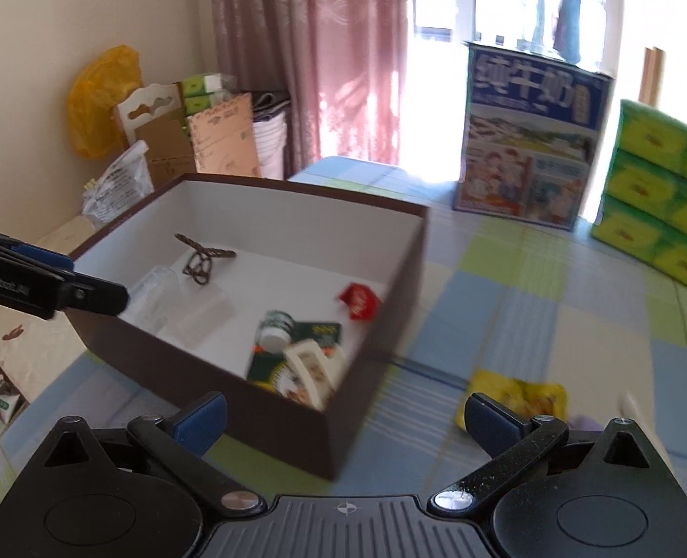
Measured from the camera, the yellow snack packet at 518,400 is 29.4 centimeters away.
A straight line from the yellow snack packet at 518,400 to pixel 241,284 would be 34.5 centimeters long.
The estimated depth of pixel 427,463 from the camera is 26.5 centimeters.
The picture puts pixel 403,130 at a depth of 145.4 centimeters.
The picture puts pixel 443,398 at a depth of 31.5 centimeters.
